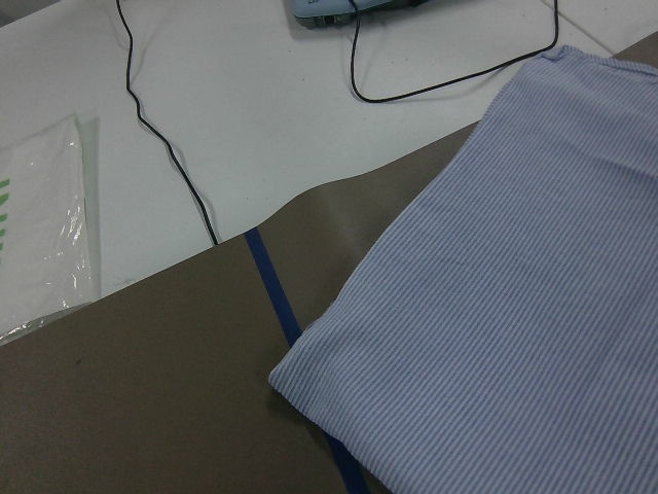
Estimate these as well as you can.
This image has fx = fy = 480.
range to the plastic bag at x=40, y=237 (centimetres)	51
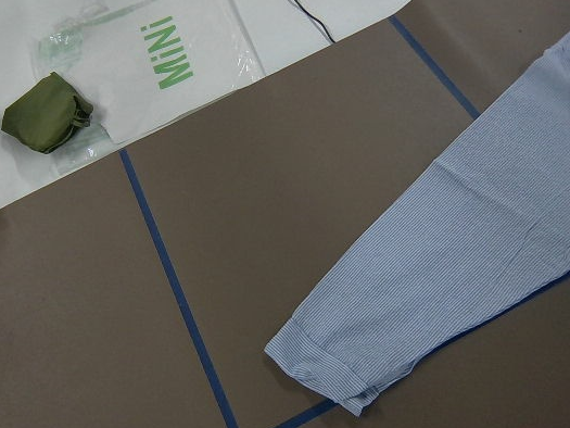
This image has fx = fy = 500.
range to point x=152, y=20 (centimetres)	90
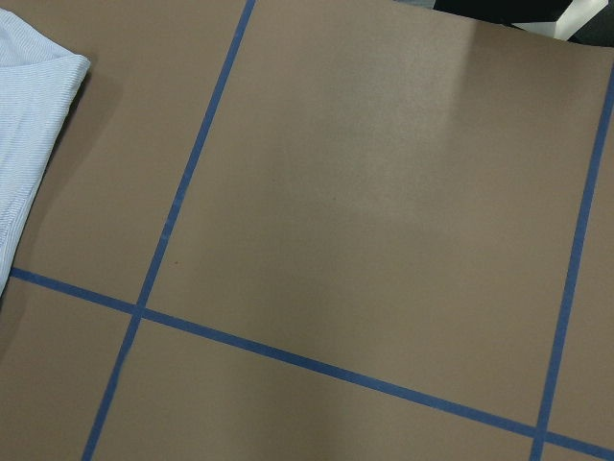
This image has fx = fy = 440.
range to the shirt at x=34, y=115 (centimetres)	47
